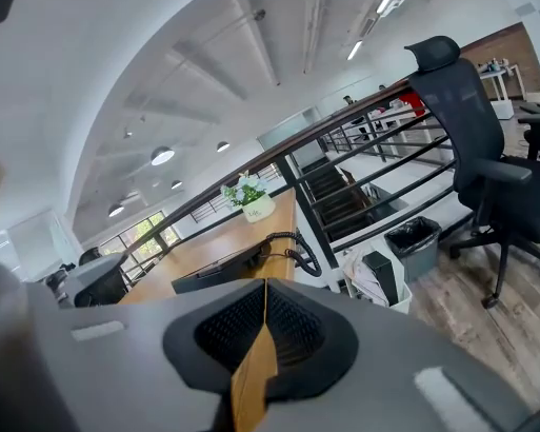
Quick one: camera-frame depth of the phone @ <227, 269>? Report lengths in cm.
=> 21.1
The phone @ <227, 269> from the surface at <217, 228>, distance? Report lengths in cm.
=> 69.6
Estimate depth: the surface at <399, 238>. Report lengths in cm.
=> 73.9
